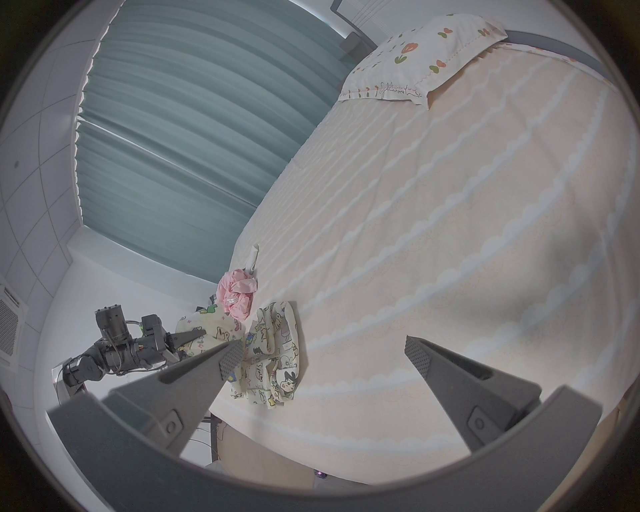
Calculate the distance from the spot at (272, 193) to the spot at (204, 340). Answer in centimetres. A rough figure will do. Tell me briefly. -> My estimate is 108 centimeters.
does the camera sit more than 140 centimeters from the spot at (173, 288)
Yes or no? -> yes
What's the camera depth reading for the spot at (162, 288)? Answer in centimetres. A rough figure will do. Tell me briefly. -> Looks like 194 centimeters.
